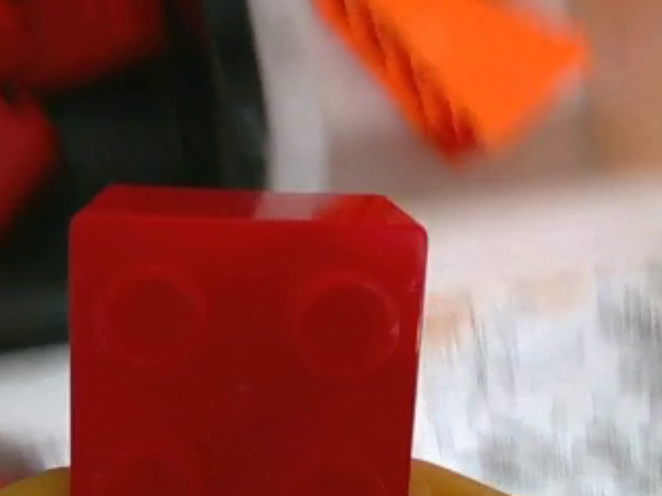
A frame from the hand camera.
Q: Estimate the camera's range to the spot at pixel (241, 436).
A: 2.7 inches
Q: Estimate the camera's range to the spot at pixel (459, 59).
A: 8.2 inches
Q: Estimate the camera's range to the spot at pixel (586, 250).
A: 8.4 inches
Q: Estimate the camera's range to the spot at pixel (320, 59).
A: 9.2 inches
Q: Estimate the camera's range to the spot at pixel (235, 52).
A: 6.0 inches
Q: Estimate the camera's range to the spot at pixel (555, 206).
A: 7.9 inches
